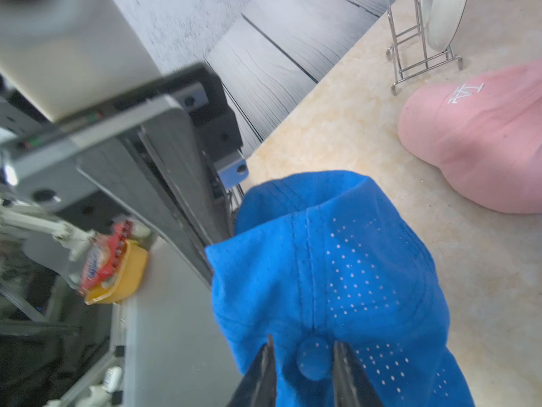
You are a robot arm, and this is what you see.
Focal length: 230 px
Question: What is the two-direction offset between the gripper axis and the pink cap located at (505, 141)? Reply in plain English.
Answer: To center the pink cap located at (505, 141) on the tool axis, the gripper moves 230 millimetres to the right and 43 millimetres up.

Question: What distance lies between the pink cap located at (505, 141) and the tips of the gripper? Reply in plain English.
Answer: About 316 millimetres from the pink cap located at (505, 141).

